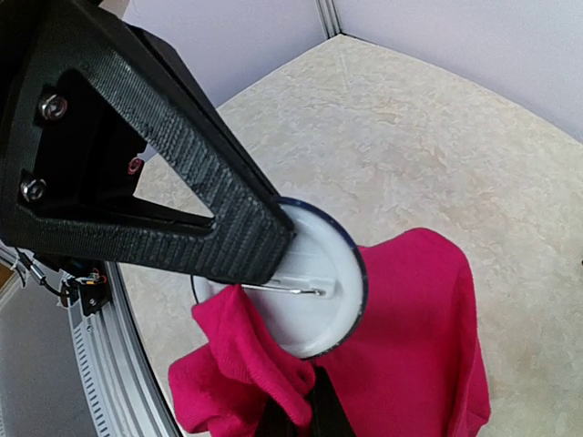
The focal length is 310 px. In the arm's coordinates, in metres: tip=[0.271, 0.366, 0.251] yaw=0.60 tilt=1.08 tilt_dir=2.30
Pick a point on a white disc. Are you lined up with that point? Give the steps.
White disc: pixel (322, 263)
Where the gripper would land, going straight down: (297, 379)
Error right in the picture ≈ 0.017 m
Error up in the picture ≈ 0.019 m
Picture right, in the arm's axes = (cos(yaw), sin(yaw)) = (cos(0.60), sin(0.60)) = (0.825, 0.565)
Picture up, in the arm's axes = (-sin(yaw), cos(yaw)) = (-0.565, 0.825)
Move = error right × picture right + error up × picture up = 0.017 × (0.825, 0.565) + 0.019 × (-0.565, 0.825) = (0.003, 0.025) m
New position = tip + move = (0.271, 0.366) + (0.003, 0.025) = (0.274, 0.391) m
Distance to move = √(0.003² + 0.025²) = 0.025 m
Lined up (within 0.02 m)? 0.025 ≥ 0.02, so no
